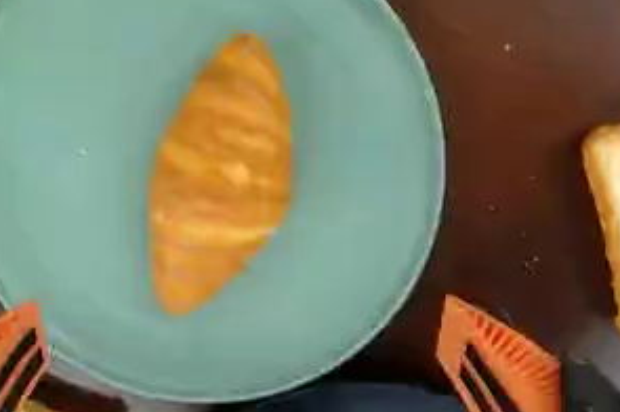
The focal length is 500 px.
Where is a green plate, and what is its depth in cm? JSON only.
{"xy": [45, 131], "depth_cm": 26.0}
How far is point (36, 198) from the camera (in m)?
0.271
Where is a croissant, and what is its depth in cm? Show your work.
Position in the image: (223, 173)
Endpoints: (220, 47), (220, 289)
Size in the image = 289 - 47 = 242 px
Physical size ≈ 11.9 cm
Depth = focal length × physical size / size in the image = 500 × 11.9 / 242 = 24.6 cm
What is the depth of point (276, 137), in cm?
23.6
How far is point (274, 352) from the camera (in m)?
0.286
